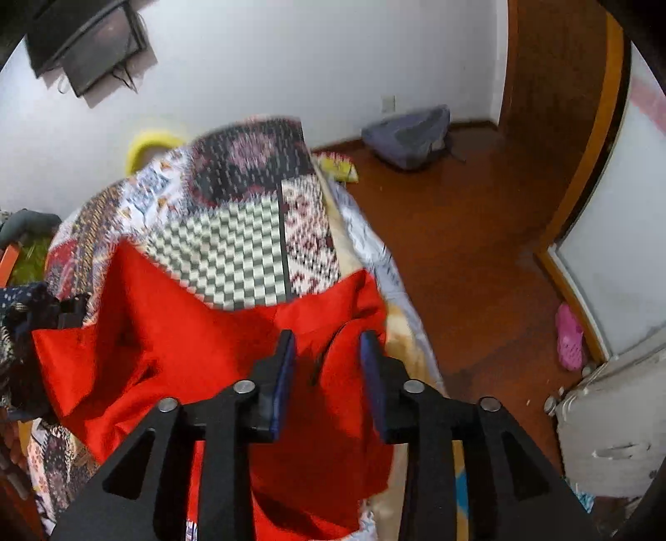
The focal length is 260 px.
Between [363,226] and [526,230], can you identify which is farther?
[526,230]

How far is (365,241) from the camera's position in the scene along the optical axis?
46.8 centimetres

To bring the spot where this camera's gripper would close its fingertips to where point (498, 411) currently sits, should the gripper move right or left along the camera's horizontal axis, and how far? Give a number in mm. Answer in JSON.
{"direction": "right", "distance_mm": 52}

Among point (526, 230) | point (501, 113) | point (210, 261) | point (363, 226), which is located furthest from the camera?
point (501, 113)

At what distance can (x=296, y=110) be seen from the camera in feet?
3.42

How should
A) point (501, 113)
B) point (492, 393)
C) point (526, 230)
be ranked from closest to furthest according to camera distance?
1. point (492, 393)
2. point (526, 230)
3. point (501, 113)

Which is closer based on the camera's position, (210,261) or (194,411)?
(194,411)

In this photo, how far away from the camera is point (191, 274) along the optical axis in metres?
0.36

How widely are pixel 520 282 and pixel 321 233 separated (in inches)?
33.24

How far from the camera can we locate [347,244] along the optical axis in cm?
38.1

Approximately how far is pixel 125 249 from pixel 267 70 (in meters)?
1.10

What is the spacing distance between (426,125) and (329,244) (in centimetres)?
100.2

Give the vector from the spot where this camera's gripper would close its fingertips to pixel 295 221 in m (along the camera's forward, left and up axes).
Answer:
(0.266, 0.046, 0.124)

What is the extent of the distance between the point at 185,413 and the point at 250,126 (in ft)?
1.90

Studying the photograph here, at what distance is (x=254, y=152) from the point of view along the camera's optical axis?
45.7cm

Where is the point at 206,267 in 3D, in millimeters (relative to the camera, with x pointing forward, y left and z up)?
(367, 181, 14)

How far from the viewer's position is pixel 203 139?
47.0cm

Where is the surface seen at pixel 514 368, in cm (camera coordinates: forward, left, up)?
(62.3, -61.8, -29.9)

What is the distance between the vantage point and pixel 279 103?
3.242ft

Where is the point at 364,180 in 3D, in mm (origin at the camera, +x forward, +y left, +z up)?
(1142, -188, 453)

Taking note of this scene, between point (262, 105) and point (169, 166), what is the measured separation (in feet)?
2.53

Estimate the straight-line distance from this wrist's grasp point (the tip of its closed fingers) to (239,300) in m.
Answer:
0.24

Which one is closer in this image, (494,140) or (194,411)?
(194,411)

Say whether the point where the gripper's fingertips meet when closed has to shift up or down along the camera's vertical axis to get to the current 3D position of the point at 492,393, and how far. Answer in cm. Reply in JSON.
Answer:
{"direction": "down", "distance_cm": 32.3}

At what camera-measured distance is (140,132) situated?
0.83 metres

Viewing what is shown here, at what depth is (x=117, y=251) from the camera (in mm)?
166

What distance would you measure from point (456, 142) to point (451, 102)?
26.9 cm
